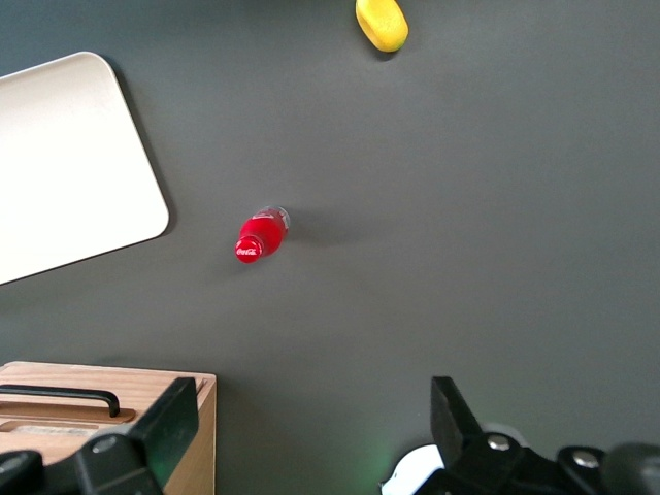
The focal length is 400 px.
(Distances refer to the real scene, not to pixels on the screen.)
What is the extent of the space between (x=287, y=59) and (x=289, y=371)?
472mm

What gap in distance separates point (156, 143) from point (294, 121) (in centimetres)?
19.9

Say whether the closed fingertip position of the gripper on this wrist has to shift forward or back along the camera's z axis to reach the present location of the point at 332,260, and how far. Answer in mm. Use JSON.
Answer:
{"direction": "forward", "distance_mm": 452}

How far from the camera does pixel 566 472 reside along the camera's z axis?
86 millimetres

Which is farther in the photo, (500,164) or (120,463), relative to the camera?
(500,164)

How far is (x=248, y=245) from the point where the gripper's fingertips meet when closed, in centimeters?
28.7

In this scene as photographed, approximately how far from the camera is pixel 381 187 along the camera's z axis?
1.919 feet

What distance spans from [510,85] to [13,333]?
838mm

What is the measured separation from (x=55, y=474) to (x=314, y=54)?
0.55 m

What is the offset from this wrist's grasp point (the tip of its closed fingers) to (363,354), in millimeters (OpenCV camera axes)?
(56, 118, 487)

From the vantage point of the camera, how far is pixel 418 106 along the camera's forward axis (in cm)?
56.1

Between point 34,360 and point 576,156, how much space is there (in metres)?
0.89

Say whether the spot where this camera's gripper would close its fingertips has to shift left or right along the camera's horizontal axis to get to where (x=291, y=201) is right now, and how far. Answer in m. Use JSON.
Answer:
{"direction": "left", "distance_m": 0.054}

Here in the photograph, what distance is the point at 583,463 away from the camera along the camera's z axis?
84 mm

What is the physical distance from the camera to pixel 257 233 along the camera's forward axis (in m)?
0.45

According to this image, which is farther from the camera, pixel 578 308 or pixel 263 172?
pixel 578 308

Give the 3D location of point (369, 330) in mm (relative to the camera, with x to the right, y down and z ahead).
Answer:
(56, 131, 633)

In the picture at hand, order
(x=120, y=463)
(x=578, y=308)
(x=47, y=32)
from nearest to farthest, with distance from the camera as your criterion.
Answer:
(x=120, y=463)
(x=47, y=32)
(x=578, y=308)

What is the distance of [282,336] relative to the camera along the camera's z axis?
63.2 centimetres

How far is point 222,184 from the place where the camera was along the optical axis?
578mm

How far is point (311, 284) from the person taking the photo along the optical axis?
614 millimetres

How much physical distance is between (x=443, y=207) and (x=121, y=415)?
0.54 meters

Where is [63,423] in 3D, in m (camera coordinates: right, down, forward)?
(-0.348, 0.225, 0.505)

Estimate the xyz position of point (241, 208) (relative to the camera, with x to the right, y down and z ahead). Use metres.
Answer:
(-0.137, -0.058, 0.586)

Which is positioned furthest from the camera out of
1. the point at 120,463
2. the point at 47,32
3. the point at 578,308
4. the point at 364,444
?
the point at 364,444

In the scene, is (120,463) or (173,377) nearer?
(120,463)

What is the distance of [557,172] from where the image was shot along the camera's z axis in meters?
0.58
